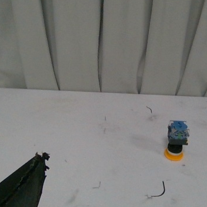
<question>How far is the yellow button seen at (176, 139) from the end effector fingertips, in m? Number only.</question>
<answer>0.364</answer>
